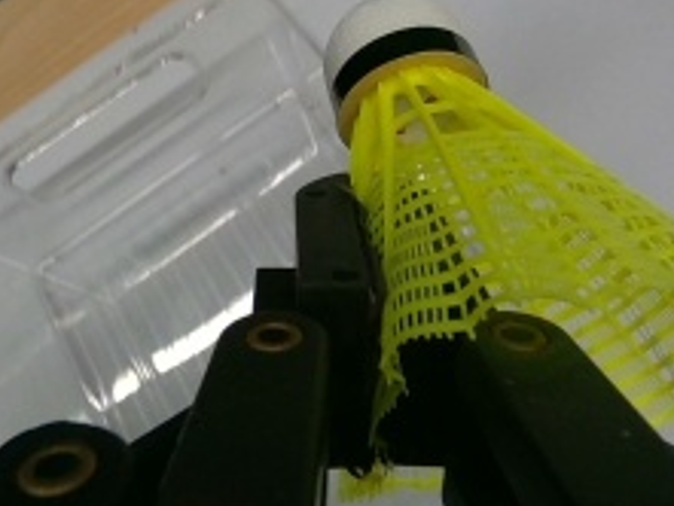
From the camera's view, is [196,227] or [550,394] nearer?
[550,394]

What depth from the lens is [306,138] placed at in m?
0.28

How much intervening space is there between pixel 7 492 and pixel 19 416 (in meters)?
0.25

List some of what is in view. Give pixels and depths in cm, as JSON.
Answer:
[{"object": "tray", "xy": [123, 242], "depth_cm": 28.8}]

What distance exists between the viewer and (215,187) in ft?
0.94

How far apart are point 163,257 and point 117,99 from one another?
0.09 meters

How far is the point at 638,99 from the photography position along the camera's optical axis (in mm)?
262

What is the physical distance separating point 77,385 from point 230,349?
23.1 cm

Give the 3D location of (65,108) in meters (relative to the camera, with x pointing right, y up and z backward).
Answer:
(-0.134, 0.071, -0.313)

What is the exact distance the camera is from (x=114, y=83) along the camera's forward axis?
31.0cm

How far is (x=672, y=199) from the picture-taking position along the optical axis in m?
0.25

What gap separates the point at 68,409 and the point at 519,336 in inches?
9.62

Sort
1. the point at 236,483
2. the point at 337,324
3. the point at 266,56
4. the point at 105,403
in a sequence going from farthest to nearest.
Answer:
1. the point at 266,56
2. the point at 105,403
3. the point at 337,324
4. the point at 236,483

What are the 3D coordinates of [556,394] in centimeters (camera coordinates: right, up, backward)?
(2.1, -1.4, -6.7)

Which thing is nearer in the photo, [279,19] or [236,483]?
[236,483]

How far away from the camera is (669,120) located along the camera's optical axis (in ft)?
0.84

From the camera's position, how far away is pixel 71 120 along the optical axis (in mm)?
310

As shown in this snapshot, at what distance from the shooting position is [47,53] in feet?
1.15
